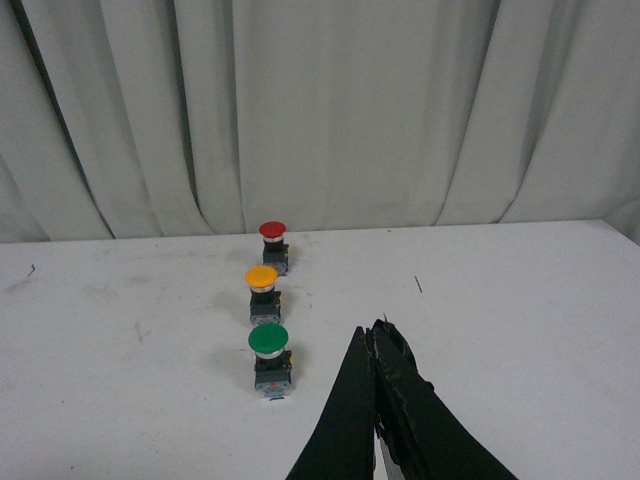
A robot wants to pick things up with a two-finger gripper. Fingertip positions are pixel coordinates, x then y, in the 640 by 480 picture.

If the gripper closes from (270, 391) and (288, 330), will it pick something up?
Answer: Yes

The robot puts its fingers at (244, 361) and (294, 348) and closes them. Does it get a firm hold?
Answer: Yes

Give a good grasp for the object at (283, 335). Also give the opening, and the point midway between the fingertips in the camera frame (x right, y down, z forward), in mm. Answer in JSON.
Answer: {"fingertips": [[241, 358], [300, 355]], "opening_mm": 57, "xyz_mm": [-49, 111, 394]}

